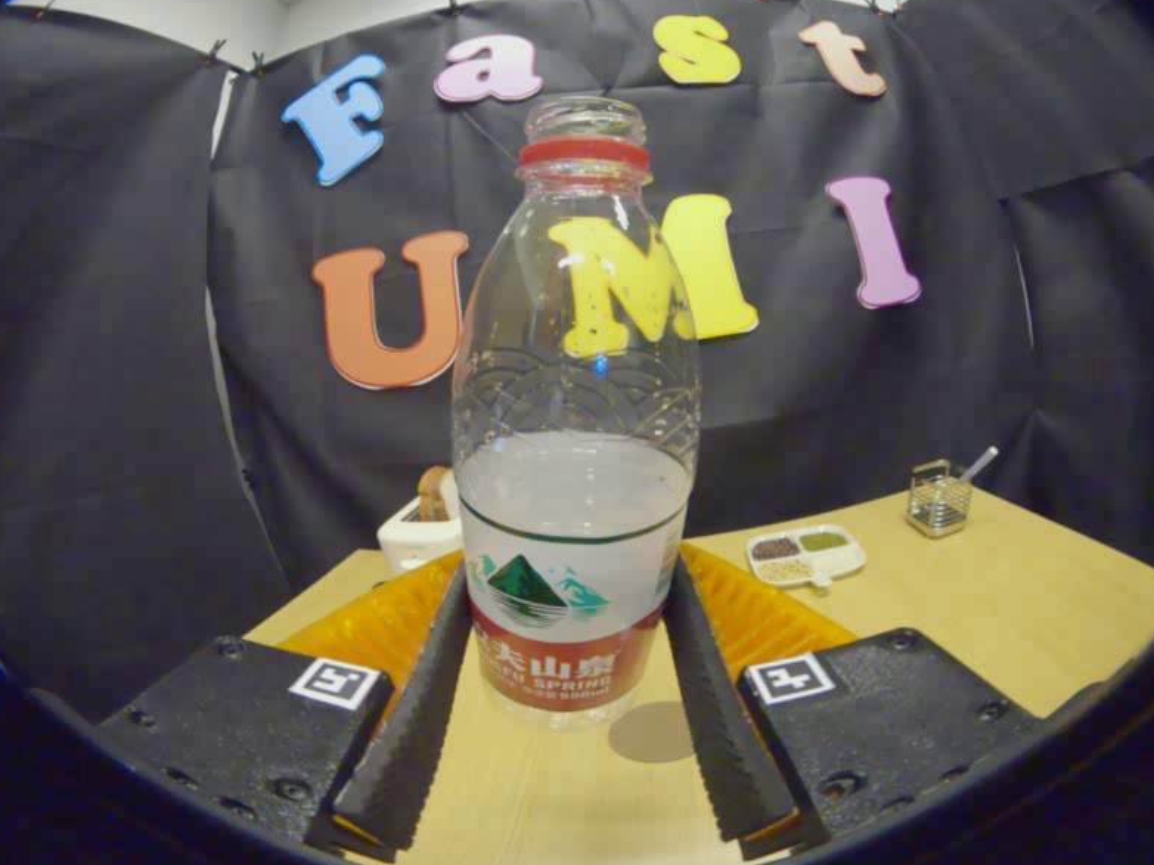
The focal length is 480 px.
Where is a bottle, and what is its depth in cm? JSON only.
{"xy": [579, 350], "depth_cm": 9.7}
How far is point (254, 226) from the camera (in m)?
0.841
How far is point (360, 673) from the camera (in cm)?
7.0
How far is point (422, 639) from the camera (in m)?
0.094
